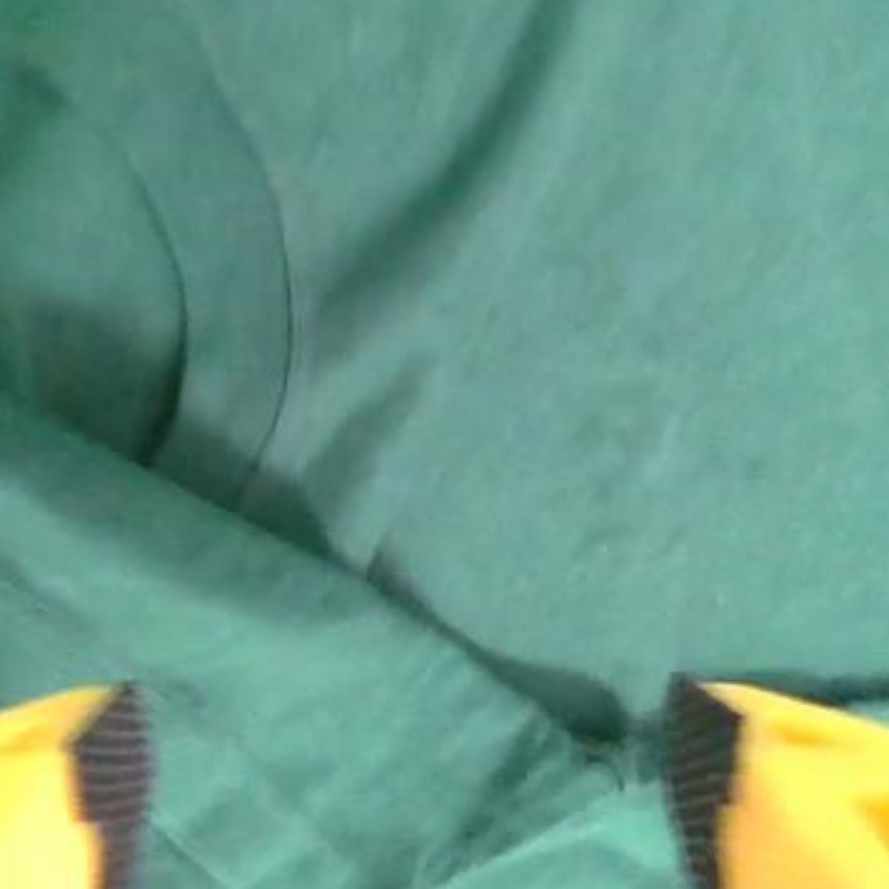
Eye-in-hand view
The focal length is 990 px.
> For alignment with the green t-shirt at x=712, y=223, would you move the gripper left or right? Tell me briefly.
Right, judging by the image.
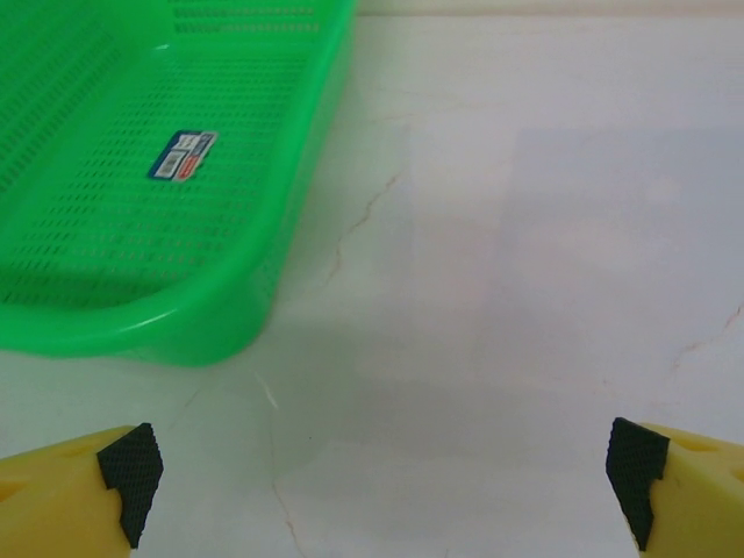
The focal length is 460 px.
> For alignment with the small sticker at x=184, y=156, would you move the gripper left or right? Tell me briefly.
Left, judging by the image.
